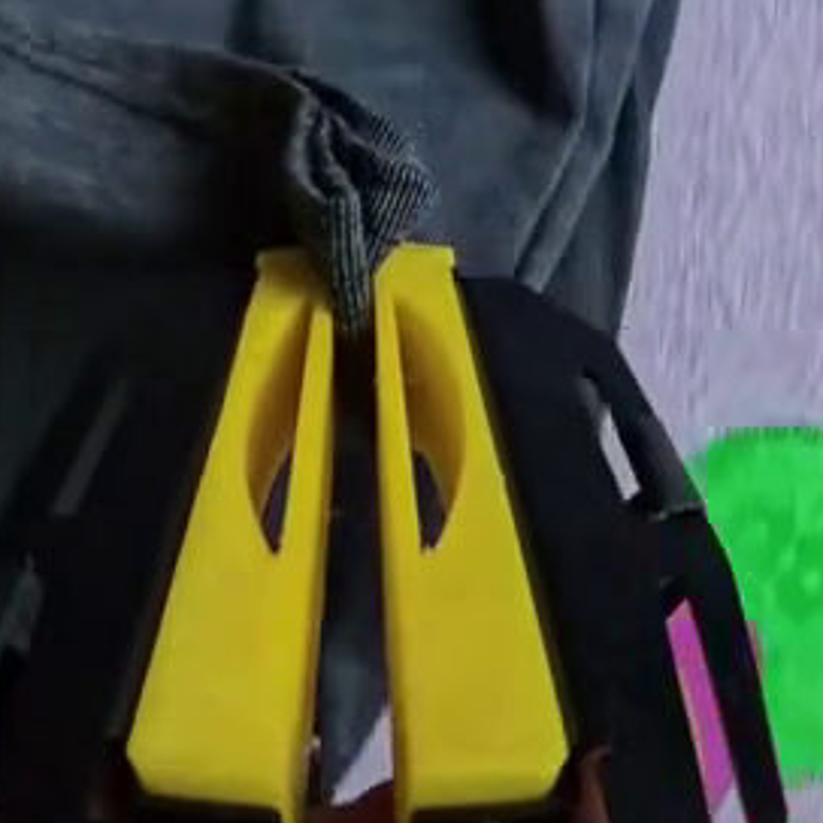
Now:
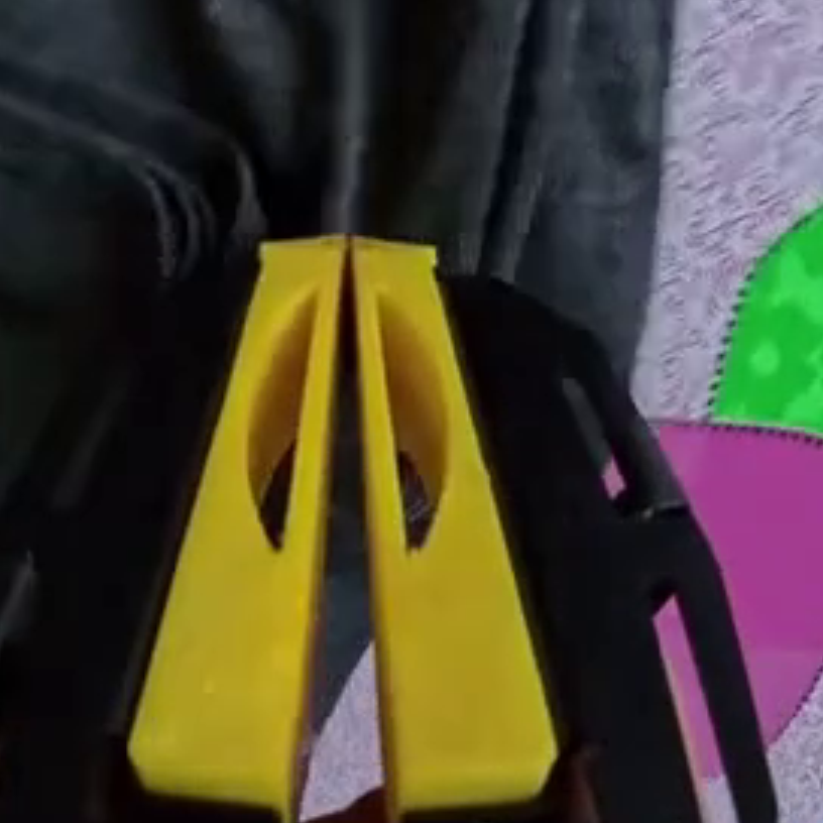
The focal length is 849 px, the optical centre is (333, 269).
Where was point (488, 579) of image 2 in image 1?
moved
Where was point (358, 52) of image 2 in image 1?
hidden
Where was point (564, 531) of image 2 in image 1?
on the gripper
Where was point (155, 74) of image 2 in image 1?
hidden
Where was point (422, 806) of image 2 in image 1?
on the gripper
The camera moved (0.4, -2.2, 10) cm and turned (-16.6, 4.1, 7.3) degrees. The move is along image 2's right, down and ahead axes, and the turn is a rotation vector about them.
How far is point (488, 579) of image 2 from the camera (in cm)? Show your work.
In image 1: it moved, so can't triangulate
Depth ≈ 7.3 cm
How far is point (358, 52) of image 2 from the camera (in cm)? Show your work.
In image 1: hidden, so can't triangulate
Depth ≈ 15.7 cm
